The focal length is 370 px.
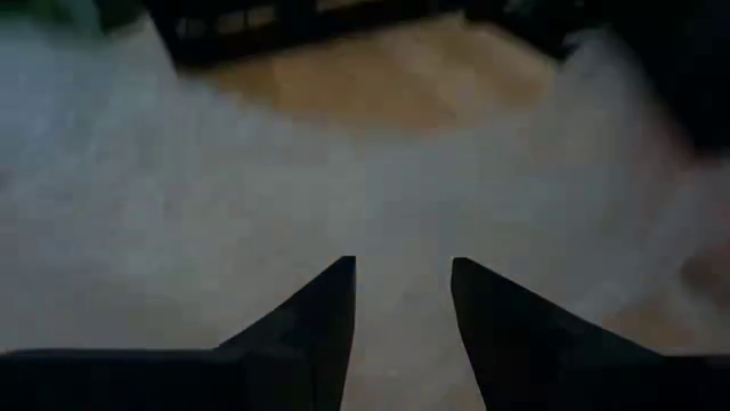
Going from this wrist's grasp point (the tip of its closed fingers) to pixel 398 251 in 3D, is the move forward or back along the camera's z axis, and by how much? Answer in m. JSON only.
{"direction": "forward", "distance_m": 0.087}

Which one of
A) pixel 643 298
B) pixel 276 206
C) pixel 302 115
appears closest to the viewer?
pixel 643 298

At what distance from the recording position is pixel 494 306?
0.254 feet

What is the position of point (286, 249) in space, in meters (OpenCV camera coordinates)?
(-0.045, 0.023, 0.205)

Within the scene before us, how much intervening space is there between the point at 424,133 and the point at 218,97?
0.199 meters

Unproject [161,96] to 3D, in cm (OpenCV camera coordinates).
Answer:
(-19.7, -10.7, 34.9)

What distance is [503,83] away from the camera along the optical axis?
31.6 cm

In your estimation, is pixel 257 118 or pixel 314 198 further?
pixel 257 118

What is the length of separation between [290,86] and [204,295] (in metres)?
0.224

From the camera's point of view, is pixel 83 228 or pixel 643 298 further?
pixel 83 228

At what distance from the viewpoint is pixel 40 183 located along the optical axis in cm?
27.0

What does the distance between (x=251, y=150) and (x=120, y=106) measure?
155 millimetres

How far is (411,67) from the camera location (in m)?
0.351

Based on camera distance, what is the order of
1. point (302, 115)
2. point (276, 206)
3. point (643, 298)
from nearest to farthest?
point (643, 298) < point (276, 206) < point (302, 115)

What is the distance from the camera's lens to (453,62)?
35.2 cm

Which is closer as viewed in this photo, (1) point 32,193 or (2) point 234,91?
(1) point 32,193

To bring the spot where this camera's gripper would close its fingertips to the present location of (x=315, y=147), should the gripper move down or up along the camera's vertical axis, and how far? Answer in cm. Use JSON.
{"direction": "up", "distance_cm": 6.4}

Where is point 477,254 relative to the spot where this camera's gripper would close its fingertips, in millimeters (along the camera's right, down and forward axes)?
(46, 4, 81)

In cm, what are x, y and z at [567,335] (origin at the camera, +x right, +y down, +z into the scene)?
(3.4, 2.1, 6.2)

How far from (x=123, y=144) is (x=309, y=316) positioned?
30.5cm

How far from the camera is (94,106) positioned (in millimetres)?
325

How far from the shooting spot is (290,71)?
36.7cm

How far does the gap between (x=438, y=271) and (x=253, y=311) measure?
93 millimetres

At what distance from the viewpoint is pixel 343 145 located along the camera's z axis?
270 mm

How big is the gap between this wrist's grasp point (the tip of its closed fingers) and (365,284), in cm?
7.8

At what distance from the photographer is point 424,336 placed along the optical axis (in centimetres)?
16.2

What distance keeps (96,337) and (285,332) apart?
16.7 centimetres
